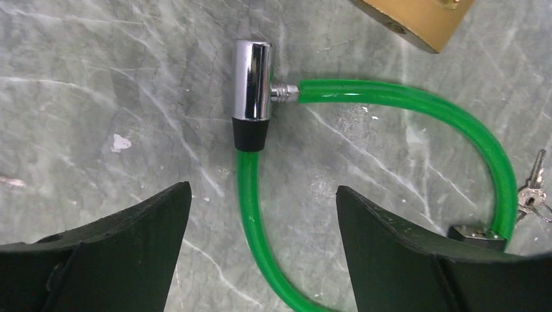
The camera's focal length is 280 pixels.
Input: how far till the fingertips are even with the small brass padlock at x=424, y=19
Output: around 6.6 cm
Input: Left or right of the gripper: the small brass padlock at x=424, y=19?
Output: right
